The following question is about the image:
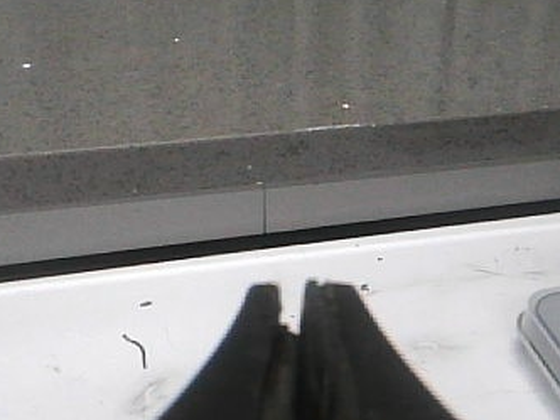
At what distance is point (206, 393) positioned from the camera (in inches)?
3.62

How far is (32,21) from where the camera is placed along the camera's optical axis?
2.461ft

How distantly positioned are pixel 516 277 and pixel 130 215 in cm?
27.0

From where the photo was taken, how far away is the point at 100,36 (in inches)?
28.15

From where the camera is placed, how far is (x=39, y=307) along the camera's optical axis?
0.554m

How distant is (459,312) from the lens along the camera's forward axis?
54.2 centimetres

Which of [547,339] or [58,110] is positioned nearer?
[547,339]

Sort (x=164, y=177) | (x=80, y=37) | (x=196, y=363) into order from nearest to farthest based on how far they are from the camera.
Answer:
(x=196, y=363), (x=164, y=177), (x=80, y=37)

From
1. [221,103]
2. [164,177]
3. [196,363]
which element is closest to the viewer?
[196,363]

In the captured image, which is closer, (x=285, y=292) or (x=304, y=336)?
(x=304, y=336)

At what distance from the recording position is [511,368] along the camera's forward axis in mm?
496

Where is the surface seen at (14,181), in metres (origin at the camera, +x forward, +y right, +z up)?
(0.539, -0.171, 0.019)

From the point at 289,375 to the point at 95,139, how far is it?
0.468 m

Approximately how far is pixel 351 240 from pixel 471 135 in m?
0.117

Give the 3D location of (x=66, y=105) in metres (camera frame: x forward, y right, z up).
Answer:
(0.594, -0.152, 0.075)

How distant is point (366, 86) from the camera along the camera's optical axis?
0.619 metres

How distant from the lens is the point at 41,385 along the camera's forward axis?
49.4cm

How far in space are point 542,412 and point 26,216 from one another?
1.130ft

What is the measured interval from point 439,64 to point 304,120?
152 mm

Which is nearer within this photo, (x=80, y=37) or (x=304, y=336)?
(x=304, y=336)

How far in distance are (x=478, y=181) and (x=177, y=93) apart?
23.4 cm

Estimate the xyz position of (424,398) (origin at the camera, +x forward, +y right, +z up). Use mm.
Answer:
(88, 15, -20)

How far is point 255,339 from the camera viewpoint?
0.107 metres
